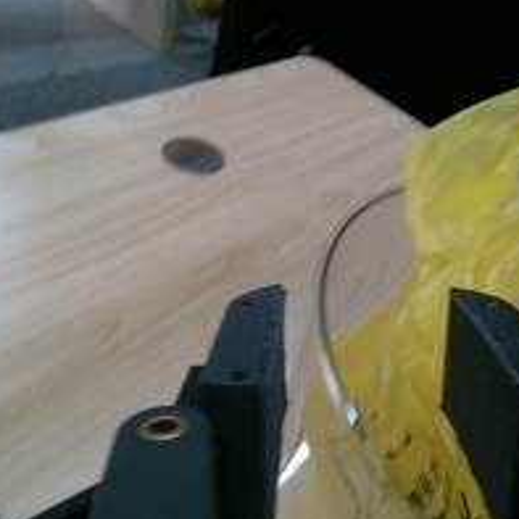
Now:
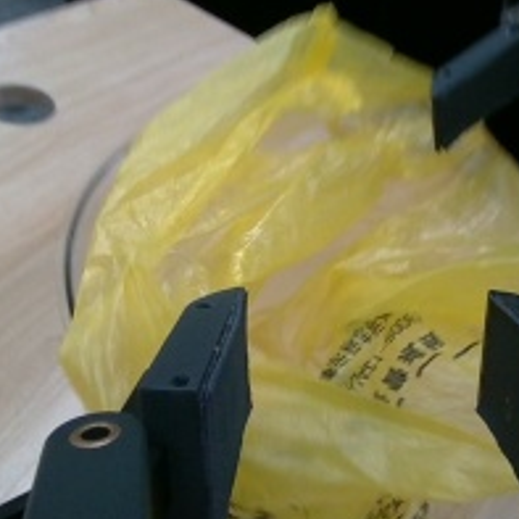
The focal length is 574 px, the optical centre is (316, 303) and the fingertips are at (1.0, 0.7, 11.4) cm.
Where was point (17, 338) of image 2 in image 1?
[181, 372]
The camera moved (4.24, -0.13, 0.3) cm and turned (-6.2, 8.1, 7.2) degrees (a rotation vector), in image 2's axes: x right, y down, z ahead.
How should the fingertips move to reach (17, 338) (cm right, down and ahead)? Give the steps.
In image 1: (181, 372)
Lens distortion: small
Corrected for the turn = (181, 372) rotated by (6.2, -8.1, -7.2) degrees = (100, 333)
Parallax in x = 100 - 17 = 83 px
Pixels from centre = 100 - 316 = -216 px
Depth = (focal length · move right - pixels from centre · move ahead) / parallax = (574 · 4.24 - (-216) · 0.3) / 83 = (2433.76 - (-64.8)) / 83 = 2498.56 / 83 = 30.1 cm
Right of the camera = (x - centre x) · depth / focal length = (17 - 316) · 30.1 / 574 = -15.7 cm
Down from the camera = (y - centre y) · depth / focal length = (338 - 303) · 30.1 / 574 = 1.8 cm
Offset = (right, down, depth) - fingertips = (-15.7, 1.8, 30.1) - (1.0, 0.7, 11.4) = (-16.7, 1.1, 18.7) cm
Would closing now pinch that exact spot? no
